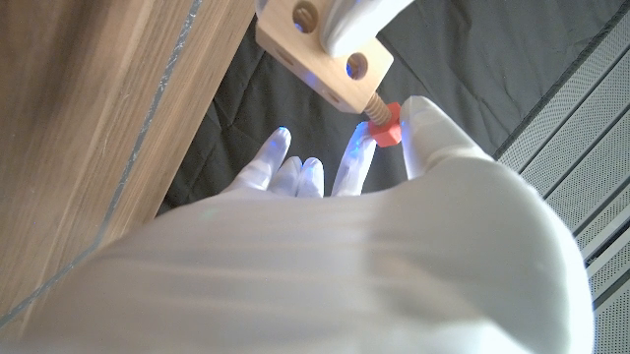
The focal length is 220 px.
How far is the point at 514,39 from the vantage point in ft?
2.029

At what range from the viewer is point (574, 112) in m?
0.721

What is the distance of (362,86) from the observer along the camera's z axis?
0.103 m

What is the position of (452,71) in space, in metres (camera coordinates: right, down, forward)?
(0.373, -0.293, 0.613)

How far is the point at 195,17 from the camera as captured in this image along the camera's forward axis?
0.266 meters

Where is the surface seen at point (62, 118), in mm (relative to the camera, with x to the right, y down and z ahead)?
(-198, -47, 169)

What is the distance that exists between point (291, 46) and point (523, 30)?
85.4 centimetres

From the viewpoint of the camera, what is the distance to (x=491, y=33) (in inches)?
23.60

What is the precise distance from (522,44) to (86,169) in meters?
0.983

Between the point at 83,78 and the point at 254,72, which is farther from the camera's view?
the point at 254,72

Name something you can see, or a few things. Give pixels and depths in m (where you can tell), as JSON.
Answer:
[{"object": "block", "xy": [324, 53], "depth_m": 0.097}, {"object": "screw", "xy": [383, 122]}]

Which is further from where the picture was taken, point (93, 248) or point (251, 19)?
point (251, 19)

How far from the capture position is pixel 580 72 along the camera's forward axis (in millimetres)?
682

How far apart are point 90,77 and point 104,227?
0.857 ft

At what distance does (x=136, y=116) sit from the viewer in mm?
259

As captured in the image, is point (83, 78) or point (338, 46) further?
point (83, 78)

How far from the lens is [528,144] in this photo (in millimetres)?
744

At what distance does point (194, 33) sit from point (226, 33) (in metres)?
0.121
